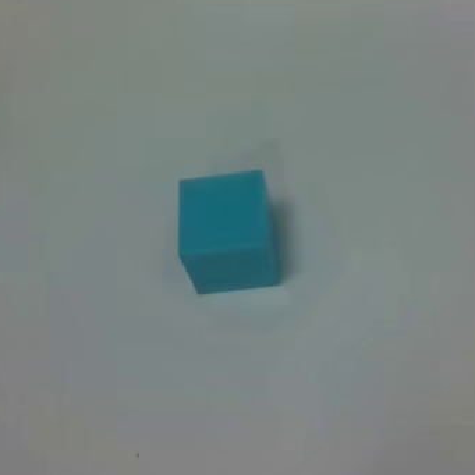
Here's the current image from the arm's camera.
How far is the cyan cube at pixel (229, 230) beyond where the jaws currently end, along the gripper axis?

The fingertips would come level with the cyan cube at pixel (229, 230) after a forward move of 23.2 centimeters.

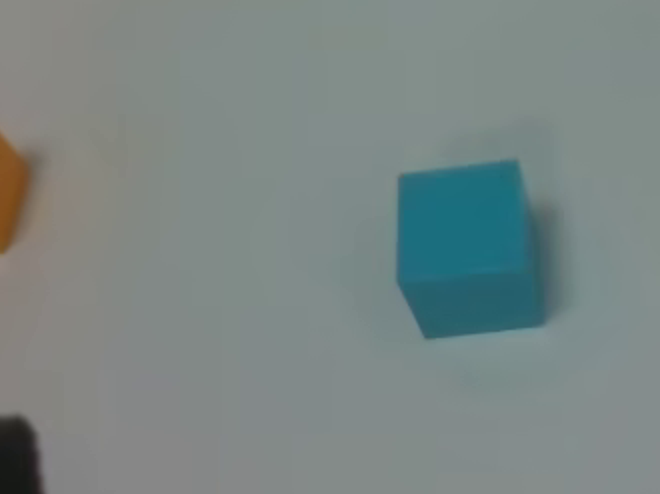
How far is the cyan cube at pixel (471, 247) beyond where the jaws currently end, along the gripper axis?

The fingertips would come level with the cyan cube at pixel (471, 247) after a forward move of 23.2 centimeters.

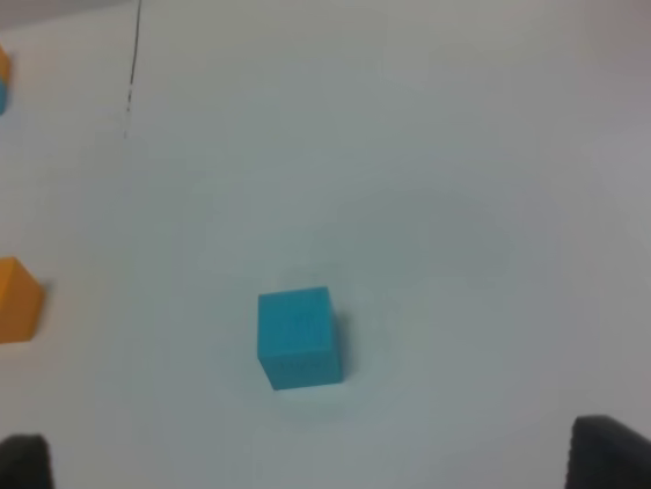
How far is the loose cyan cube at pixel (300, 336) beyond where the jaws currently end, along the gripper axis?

The fingertips would come level with the loose cyan cube at pixel (300, 336) after a forward move of 23.2 centimeters.

